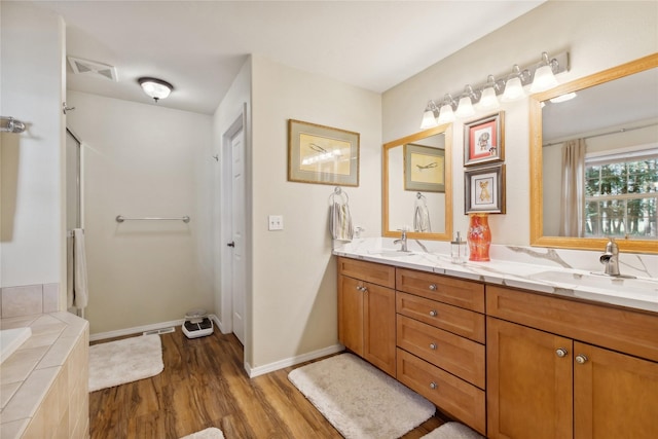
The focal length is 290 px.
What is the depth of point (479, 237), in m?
1.871
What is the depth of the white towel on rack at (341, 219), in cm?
244.1
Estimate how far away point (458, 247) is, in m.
2.004
